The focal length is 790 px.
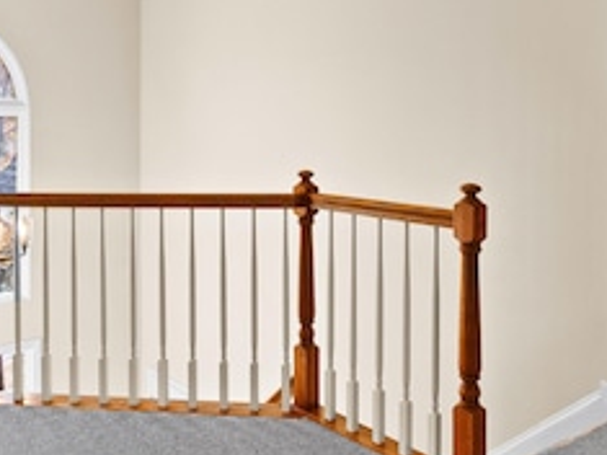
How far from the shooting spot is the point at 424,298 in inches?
165

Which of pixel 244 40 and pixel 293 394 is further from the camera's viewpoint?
pixel 244 40

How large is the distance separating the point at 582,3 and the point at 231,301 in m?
3.14

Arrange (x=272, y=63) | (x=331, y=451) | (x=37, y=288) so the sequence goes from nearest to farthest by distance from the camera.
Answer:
(x=331, y=451) < (x=272, y=63) < (x=37, y=288)

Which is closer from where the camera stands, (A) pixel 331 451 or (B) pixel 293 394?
(A) pixel 331 451

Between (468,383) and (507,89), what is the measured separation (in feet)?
5.04

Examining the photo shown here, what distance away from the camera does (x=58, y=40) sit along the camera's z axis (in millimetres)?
5724

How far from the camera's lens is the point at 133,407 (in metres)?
3.24

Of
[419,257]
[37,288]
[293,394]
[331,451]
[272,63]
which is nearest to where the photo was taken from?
[331,451]

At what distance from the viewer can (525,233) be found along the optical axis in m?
3.57

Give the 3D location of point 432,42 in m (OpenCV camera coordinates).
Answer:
(0.64, -0.93, 3.91)

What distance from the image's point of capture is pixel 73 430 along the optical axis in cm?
298

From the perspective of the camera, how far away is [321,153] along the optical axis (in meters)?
4.69

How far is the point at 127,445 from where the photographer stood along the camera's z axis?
9.37 feet

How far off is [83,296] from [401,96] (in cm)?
321

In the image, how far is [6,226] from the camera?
4.05 m

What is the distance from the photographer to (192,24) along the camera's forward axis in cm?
560

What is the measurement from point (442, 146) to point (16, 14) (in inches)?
132

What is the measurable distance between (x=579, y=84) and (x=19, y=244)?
286cm

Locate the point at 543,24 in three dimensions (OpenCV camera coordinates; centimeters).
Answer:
(102, -88, 337)

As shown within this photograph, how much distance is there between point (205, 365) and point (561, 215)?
10.4 feet

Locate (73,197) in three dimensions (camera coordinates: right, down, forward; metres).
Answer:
(-0.94, -0.13, 3.20)

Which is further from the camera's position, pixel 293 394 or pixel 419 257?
pixel 419 257
